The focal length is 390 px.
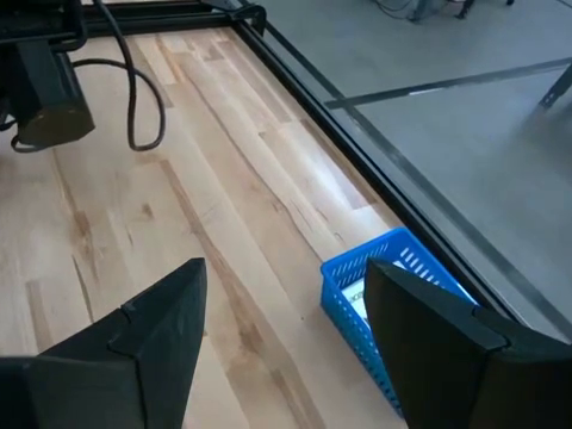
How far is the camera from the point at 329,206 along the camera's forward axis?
18.49 inches

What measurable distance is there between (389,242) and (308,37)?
244.8cm

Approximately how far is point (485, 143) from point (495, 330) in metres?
2.434

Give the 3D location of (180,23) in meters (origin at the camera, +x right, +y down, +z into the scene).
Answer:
(-0.180, -0.326, 0.645)

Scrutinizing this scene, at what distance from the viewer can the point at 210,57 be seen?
61.7cm

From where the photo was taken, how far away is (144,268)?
36.4 cm

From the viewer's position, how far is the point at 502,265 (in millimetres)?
1683

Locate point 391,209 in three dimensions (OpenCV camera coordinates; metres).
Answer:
(0.128, -0.007, 0.489)

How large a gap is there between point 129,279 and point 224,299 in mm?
91

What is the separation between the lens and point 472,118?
7.709 feet

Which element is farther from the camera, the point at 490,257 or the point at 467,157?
the point at 467,157

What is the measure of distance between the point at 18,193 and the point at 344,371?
1.205 ft

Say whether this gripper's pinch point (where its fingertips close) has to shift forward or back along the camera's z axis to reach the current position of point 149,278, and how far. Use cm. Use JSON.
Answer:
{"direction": "forward", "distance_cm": 24.9}

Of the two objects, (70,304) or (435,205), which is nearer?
(70,304)

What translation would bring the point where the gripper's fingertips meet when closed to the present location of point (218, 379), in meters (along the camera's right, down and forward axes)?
(-0.058, 0.119, 0.209)

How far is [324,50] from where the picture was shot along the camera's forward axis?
247.9cm

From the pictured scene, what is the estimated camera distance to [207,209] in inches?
16.77

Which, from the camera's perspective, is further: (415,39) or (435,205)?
(415,39)

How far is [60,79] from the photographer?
11.07 inches

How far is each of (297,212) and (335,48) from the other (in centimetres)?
236.2

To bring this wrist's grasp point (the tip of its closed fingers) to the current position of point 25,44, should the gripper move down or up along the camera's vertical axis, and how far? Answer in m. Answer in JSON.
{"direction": "up", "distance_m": 0.145}

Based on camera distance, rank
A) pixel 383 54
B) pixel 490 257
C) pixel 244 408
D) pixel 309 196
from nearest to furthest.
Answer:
pixel 244 408, pixel 309 196, pixel 490 257, pixel 383 54

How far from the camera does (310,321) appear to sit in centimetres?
37.1

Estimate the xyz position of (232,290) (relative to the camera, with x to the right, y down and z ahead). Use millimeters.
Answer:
(-52, 73, 372)

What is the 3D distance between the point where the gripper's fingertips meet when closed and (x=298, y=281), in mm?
289

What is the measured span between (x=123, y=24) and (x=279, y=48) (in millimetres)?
1939

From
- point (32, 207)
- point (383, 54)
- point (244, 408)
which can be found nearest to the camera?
point (244, 408)
